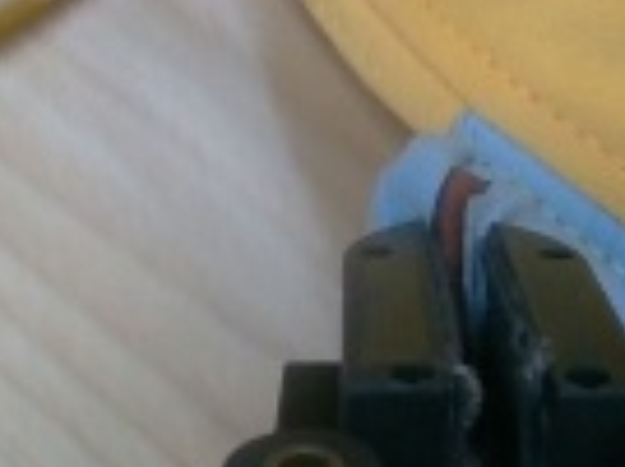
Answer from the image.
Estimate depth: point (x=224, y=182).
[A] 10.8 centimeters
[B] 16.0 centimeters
B
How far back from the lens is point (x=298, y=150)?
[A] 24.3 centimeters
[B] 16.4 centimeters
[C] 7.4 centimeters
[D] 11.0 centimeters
B
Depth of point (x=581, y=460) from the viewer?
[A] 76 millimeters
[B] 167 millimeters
A
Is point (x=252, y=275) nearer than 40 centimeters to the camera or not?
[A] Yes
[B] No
A
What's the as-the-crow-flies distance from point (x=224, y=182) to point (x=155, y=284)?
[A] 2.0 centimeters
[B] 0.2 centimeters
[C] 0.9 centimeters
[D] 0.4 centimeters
A
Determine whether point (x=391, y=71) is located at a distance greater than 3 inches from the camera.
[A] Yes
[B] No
A
